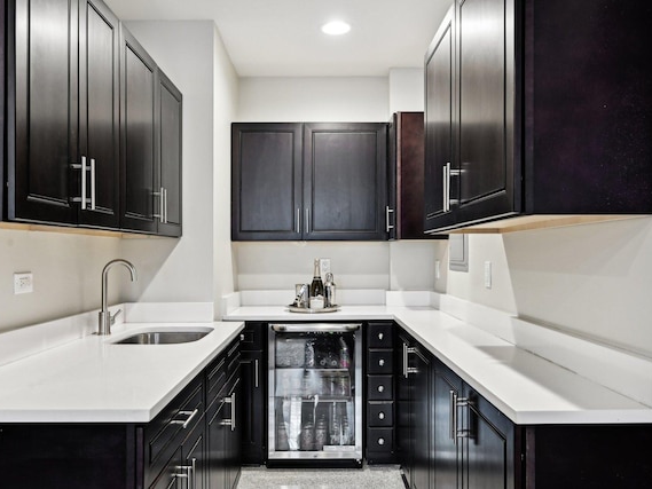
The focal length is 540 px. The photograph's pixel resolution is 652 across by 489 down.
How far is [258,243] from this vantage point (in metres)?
4.14

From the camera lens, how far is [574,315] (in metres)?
1.86

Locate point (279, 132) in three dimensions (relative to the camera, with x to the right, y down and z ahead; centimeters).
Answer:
(-33, -79, 382)

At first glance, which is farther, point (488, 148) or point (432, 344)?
point (432, 344)

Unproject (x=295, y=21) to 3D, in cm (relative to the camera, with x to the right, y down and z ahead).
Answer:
(-18, -129, 314)

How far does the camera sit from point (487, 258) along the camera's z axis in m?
2.79

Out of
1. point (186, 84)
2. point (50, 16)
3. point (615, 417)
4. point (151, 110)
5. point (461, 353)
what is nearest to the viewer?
point (615, 417)

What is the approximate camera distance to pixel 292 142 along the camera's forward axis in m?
3.83

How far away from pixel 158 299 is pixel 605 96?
8.39 feet

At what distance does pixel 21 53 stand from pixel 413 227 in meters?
2.64

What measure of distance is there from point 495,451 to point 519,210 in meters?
0.67

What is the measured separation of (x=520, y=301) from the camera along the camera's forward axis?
7.69ft

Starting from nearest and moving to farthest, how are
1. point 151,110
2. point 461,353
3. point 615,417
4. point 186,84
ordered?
point 615,417
point 461,353
point 151,110
point 186,84

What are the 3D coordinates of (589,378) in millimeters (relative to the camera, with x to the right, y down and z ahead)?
(807, 410, 1685)

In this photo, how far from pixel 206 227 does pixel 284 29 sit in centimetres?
127

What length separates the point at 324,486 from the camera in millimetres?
3147

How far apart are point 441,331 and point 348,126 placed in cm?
175

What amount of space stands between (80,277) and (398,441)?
2.11 meters

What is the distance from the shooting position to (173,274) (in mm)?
3186

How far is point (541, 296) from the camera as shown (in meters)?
2.13

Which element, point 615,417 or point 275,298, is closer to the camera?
point 615,417

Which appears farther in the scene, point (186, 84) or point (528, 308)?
point (186, 84)

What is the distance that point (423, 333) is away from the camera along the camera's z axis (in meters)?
2.61
